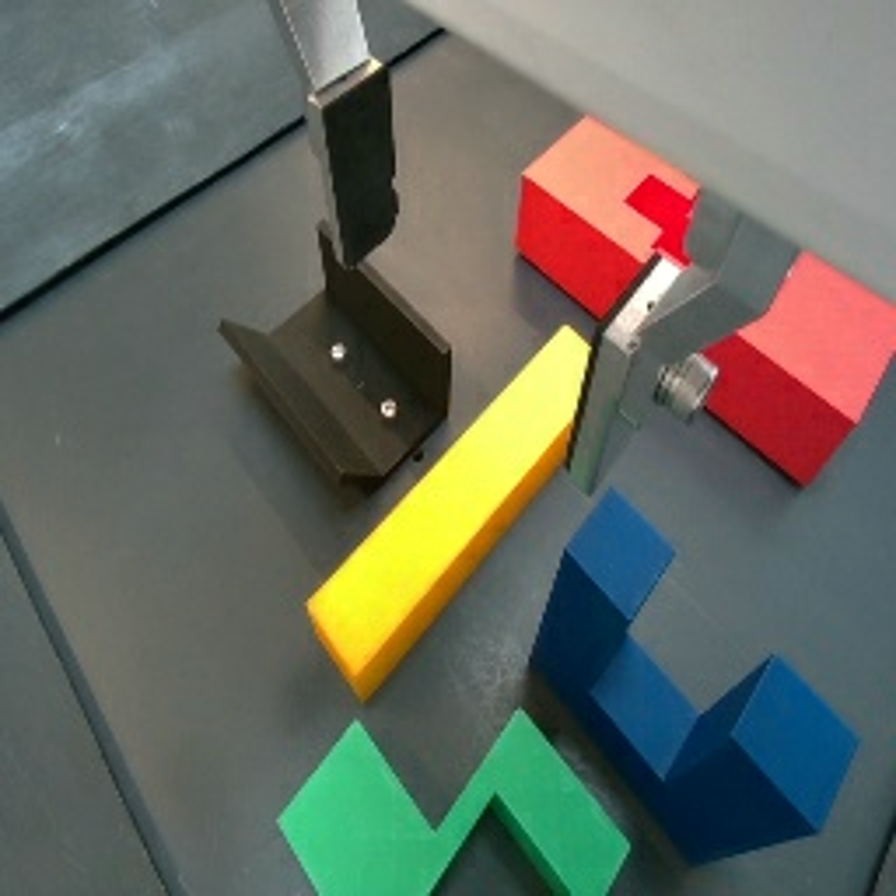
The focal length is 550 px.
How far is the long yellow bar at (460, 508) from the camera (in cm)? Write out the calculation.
True size ≈ 4.8 cm
Edges: (427, 477), (496, 541)
Size in pixels = sqrt((496 - 427)^2 + (541 - 477)^2) = 94 px
Depth = focal length * true size / size in pixels = 550 * 4.8 / 94 = 28.1 cm
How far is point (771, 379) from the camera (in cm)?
30.8
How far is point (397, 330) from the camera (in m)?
0.34
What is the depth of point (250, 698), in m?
0.28
